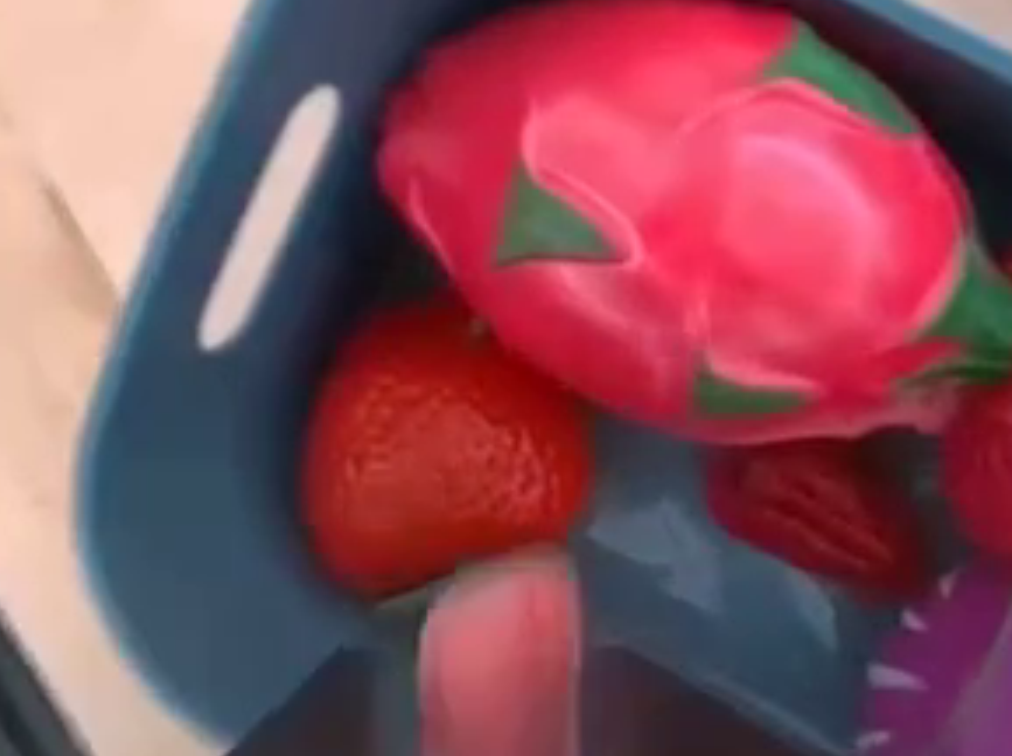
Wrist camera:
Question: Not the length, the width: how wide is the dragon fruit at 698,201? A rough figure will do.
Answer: ~4 centimetres

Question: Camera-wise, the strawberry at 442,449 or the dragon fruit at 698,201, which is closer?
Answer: the dragon fruit

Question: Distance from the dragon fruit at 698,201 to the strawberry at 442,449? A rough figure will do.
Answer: ~4 centimetres

